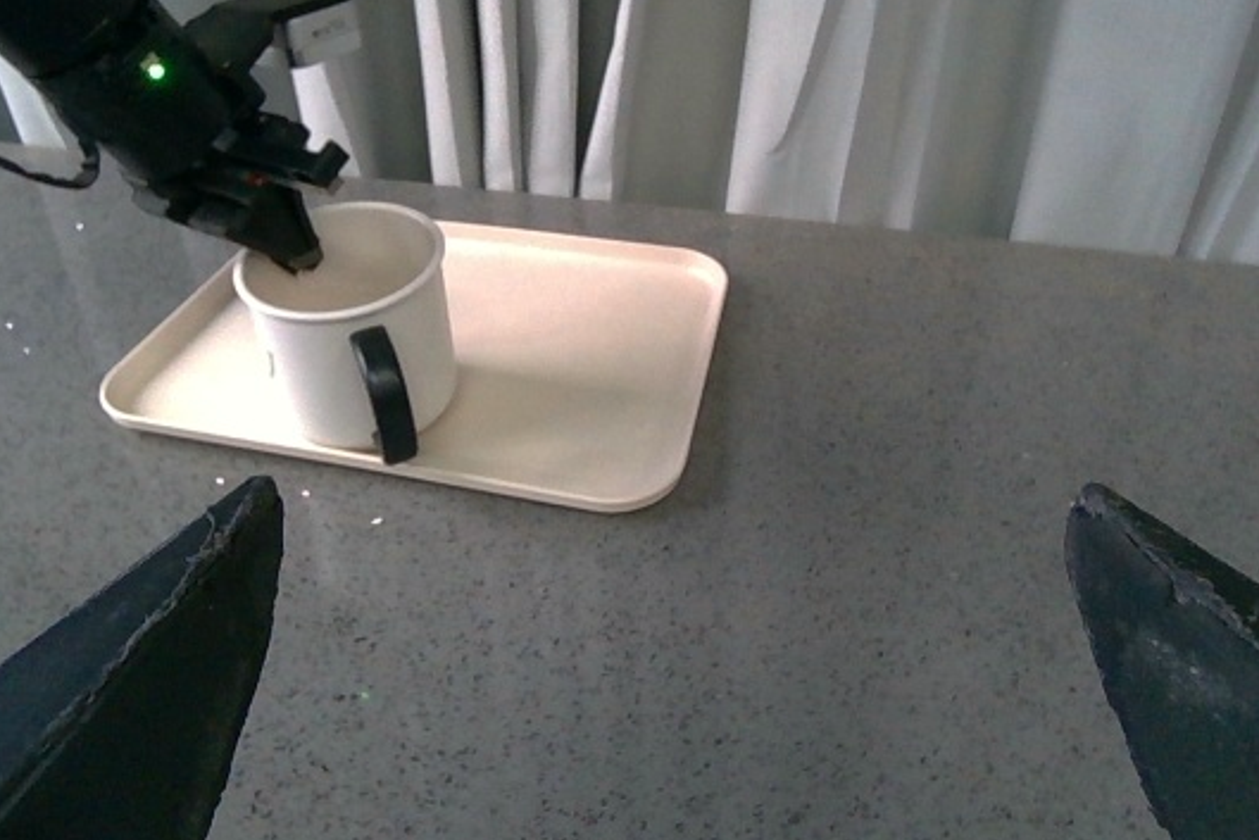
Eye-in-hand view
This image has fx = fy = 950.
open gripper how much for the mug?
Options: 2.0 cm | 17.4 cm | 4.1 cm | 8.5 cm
8.5 cm
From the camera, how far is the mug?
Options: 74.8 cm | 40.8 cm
40.8 cm
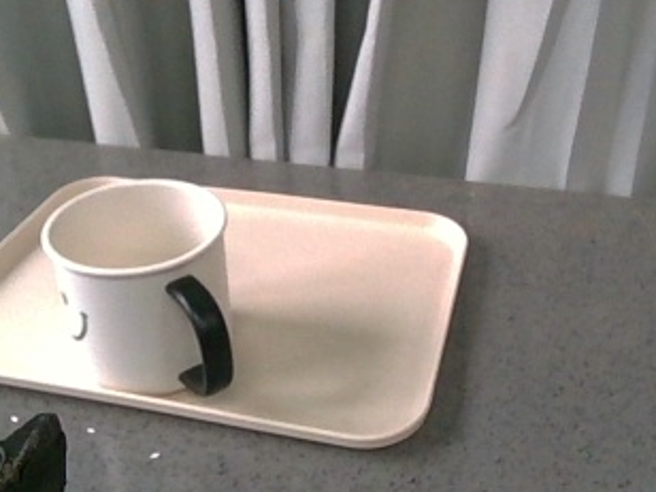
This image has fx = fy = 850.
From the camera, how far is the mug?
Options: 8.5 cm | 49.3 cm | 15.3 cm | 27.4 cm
49.3 cm
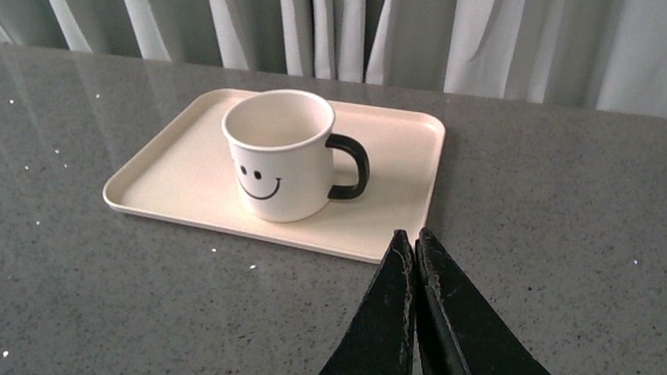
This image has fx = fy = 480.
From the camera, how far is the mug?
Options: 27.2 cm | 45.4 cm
45.4 cm
